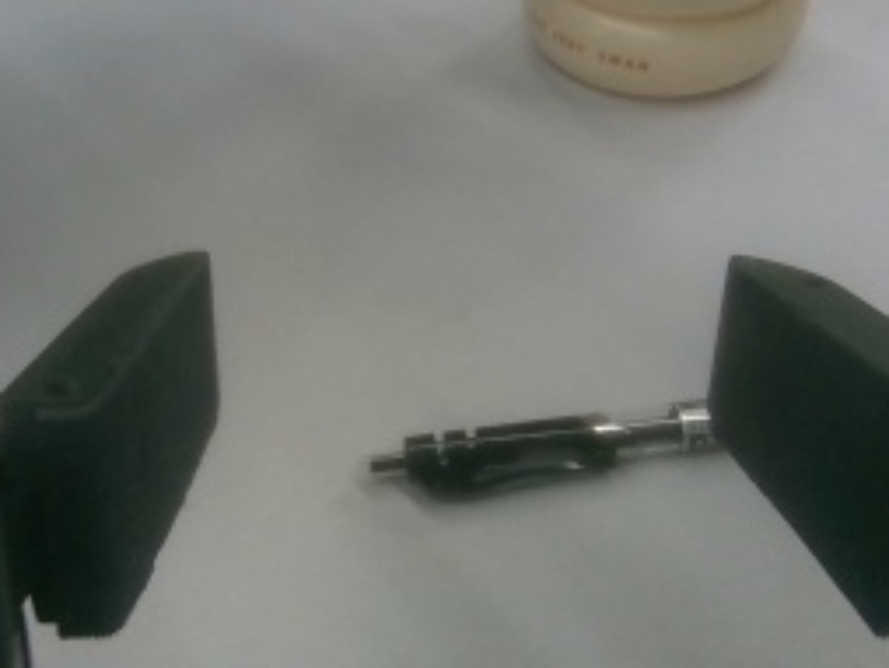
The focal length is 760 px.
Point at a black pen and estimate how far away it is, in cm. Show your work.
Position in the image: (460, 463)
Edges: (538, 419), (545, 478)
Size in the image = sqrt((545 - 538)**2 + (478 - 419)**2) = 59 px
Real size ~ 1.4 cm
Distance = focal length * real size / size in the image = 760 * 1.4 / 59 = 18.0 cm
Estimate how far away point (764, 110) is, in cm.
26.8
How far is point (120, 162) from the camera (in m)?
0.28
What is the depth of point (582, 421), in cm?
18.4
